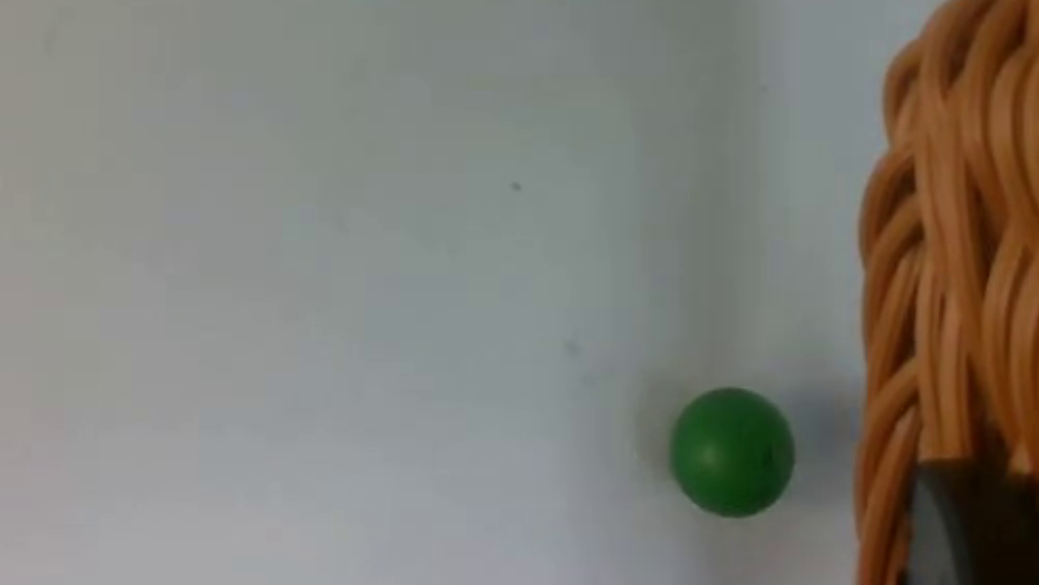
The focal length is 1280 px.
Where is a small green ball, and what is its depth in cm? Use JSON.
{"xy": [730, 439], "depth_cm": 44.3}
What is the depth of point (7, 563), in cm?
36.7
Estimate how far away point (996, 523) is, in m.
0.125
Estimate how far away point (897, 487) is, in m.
0.135
